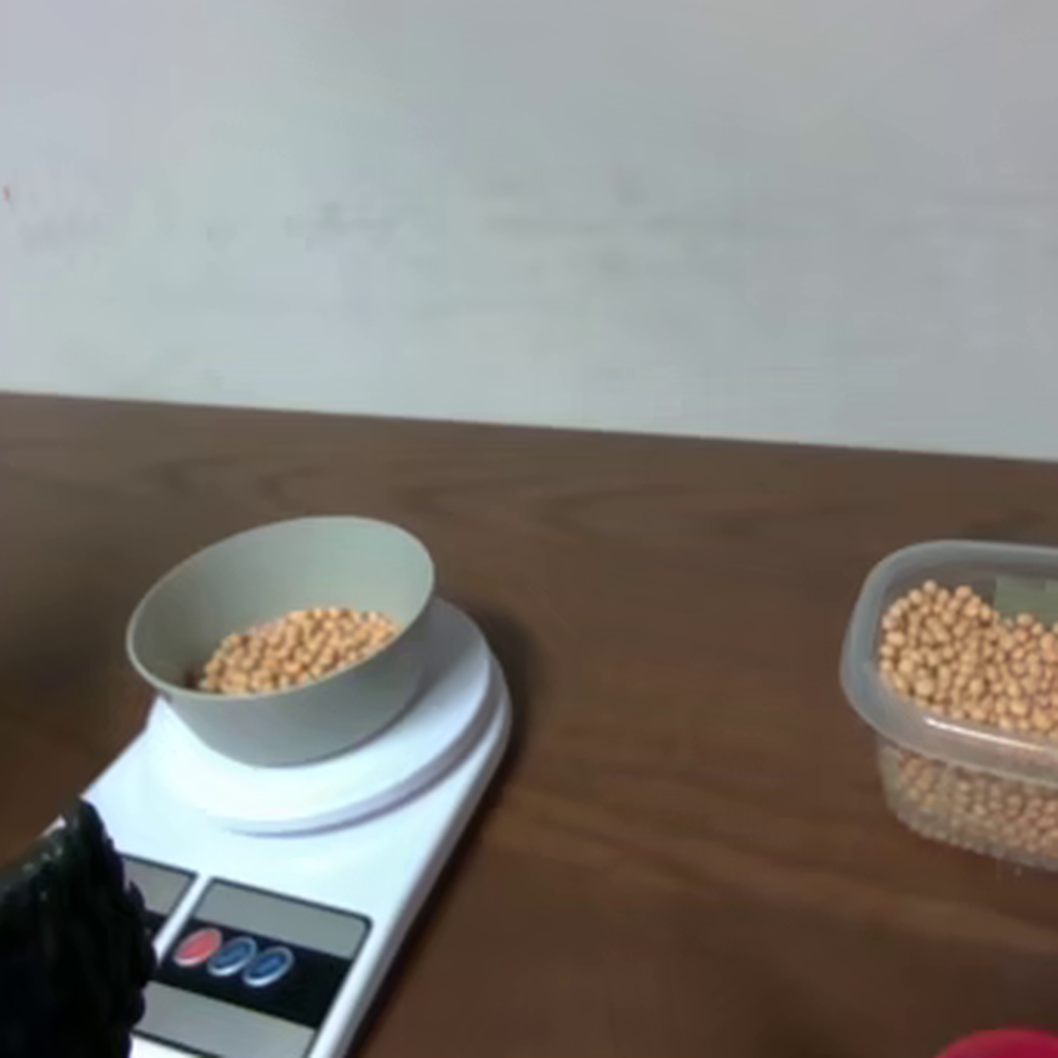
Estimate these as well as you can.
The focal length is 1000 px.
| the bowl located at (316,559) width, estimated | 115 millimetres |
| the scale/the bowl located at (316,559) closer to camera | The scale |
